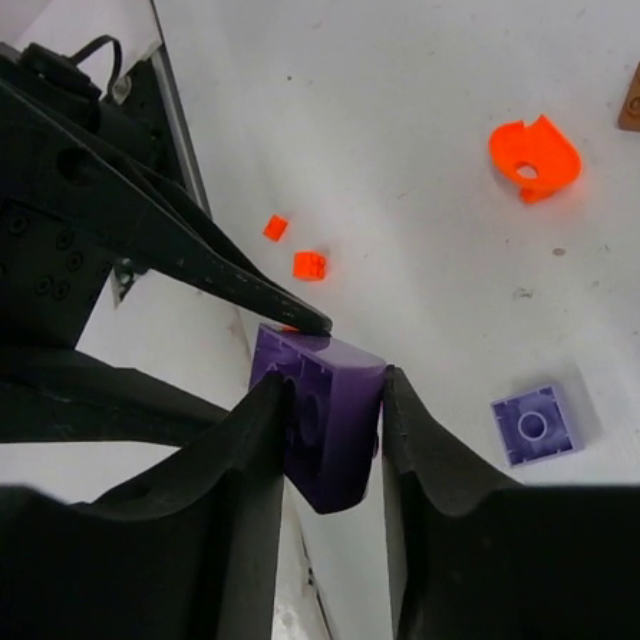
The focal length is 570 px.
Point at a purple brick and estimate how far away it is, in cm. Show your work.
Pixel: (534, 425)
Edges: (501, 436), (568, 415)
Size in the image = √((568 - 501)² + (436 - 415)²) = 70 px
Real size ≈ 3.2 cm
Distance from the camera = focal length × real size / size in the image = 570 × 3.2 / 70 = 26.1 cm
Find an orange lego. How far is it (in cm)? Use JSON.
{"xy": [534, 154], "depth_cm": 29.5}
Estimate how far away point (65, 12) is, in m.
0.615
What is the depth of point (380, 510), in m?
0.317
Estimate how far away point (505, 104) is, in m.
0.315
